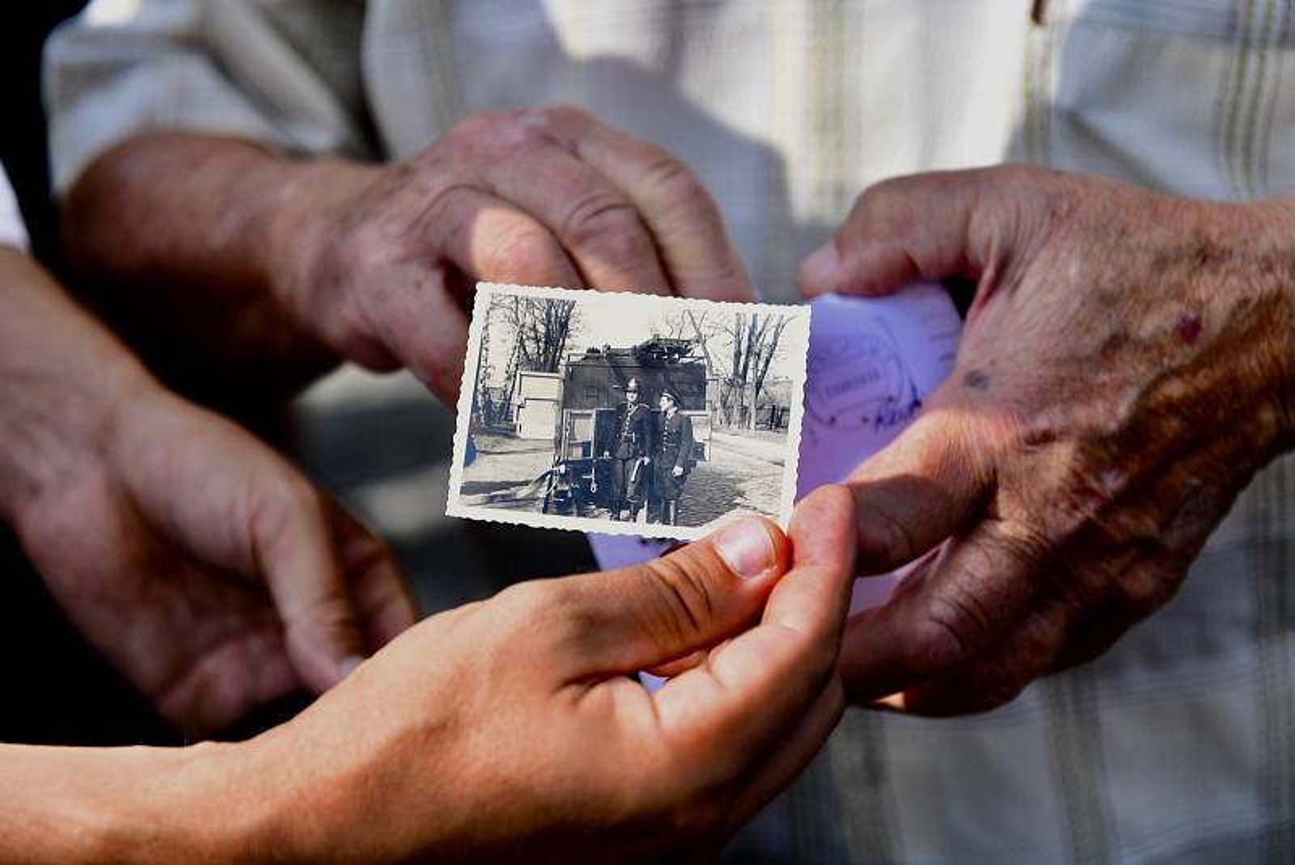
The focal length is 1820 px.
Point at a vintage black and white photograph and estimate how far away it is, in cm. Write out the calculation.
Location: (628, 410)
Edges: (460, 413), (800, 407)
Span in the image = √((800 − 460)² + (413 − 407)²) = 340 px
True span ≈ 8.6 cm
Distance = focal length × true span / span in the image = 1820 × 8.6 / 340 = 46.0 cm
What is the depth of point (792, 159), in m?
0.619
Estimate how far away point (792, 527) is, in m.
0.441
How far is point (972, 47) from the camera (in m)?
0.588
